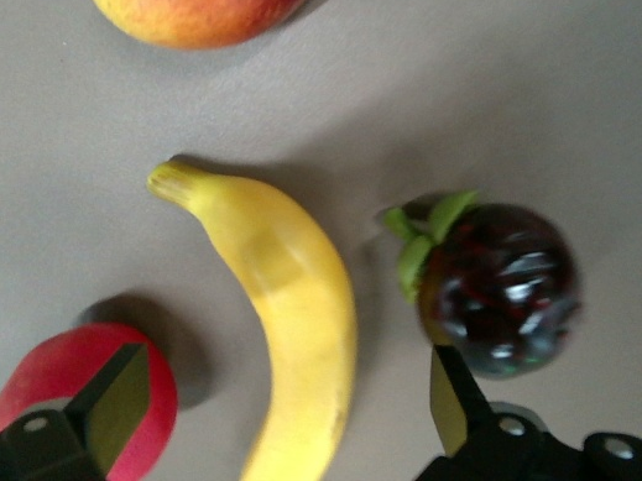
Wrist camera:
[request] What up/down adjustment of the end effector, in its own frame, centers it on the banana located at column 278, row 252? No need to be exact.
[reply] Up: 4 cm.
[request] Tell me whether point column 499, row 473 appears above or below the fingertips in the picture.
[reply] Below.
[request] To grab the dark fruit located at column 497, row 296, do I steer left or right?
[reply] Right.
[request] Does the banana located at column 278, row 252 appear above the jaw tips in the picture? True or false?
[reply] True.
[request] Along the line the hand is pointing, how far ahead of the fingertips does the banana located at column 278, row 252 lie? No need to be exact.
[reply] 2 cm.
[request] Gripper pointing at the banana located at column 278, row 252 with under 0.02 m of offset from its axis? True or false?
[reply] False.
